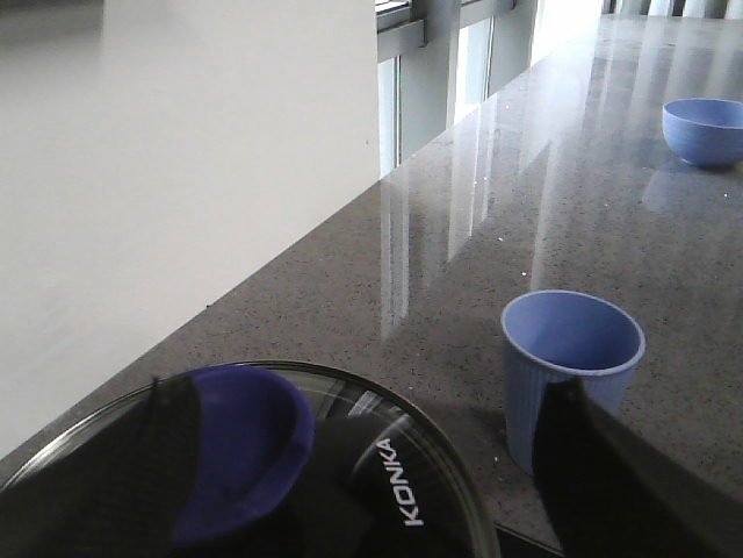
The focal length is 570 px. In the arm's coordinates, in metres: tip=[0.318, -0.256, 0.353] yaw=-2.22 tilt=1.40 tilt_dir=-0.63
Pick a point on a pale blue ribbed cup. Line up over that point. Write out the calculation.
Pale blue ribbed cup: pixel (563, 334)
Where the gripper would land: below the image
Gap right in the image ≈ 0.120 m
Gap up in the image ≈ 0.222 m
Image right, in the arm's axes = (cos(yaw), sin(yaw)) = (cos(-2.22), sin(-2.22)) = (-0.605, -0.797)
Image up, in the arm's axes = (-sin(yaw), cos(yaw)) = (0.797, -0.605)
Move = gap right × image right + gap up × image up = 0.120 × (-0.605, -0.797) + 0.222 × (0.797, -0.605) = (0.104, -0.230) m
Target = tip + move = (0.318, -0.256) + (0.104, -0.230) = (0.422, -0.486) m
Distance to move = √(0.104² + (-0.230)²) = 0.252 m
Already lined up (within 0.02 m)? 0.252 ≥ 0.02, so no
